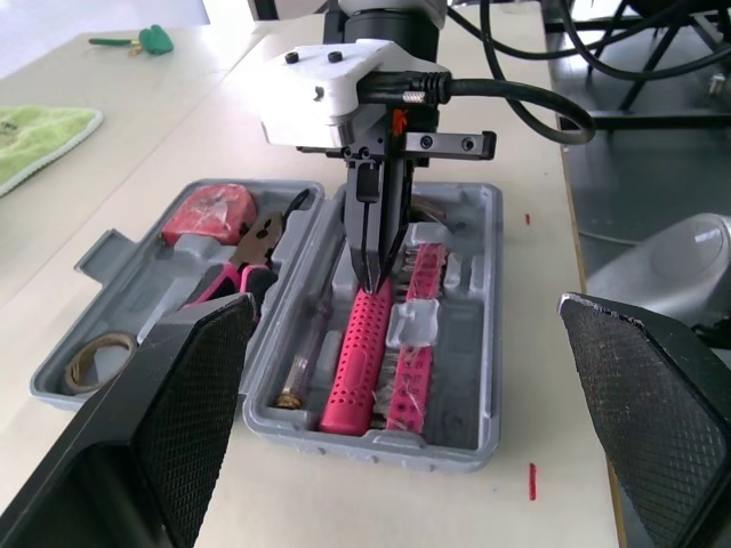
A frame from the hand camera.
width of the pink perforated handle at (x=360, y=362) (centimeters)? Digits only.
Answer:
2.2
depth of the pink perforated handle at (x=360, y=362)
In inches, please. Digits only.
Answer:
8.8
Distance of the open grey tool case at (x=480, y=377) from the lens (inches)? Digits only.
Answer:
8.8
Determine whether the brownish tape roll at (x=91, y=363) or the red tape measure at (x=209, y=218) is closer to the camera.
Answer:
brownish tape roll
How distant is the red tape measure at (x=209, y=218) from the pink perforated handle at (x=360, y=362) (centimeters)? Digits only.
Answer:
16.8
